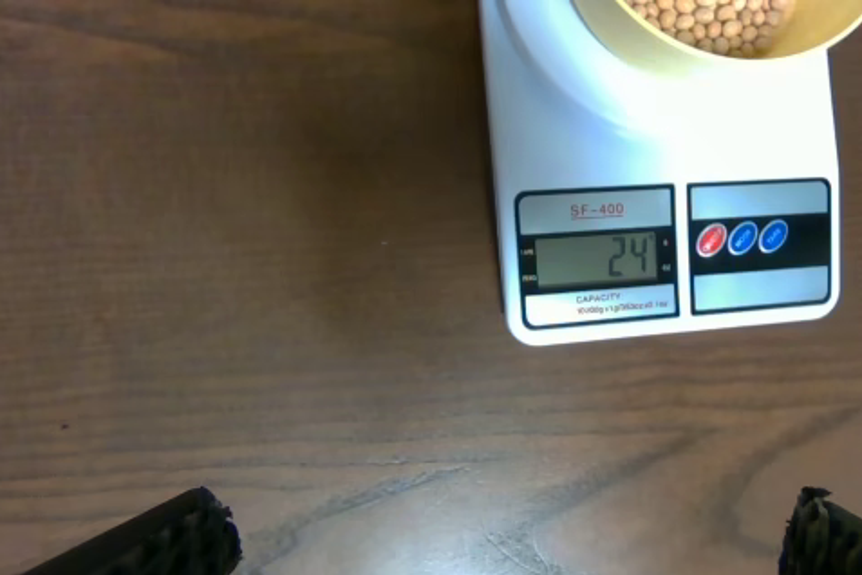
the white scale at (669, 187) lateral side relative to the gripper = Right
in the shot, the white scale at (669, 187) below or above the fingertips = Above
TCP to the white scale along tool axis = 0.17m
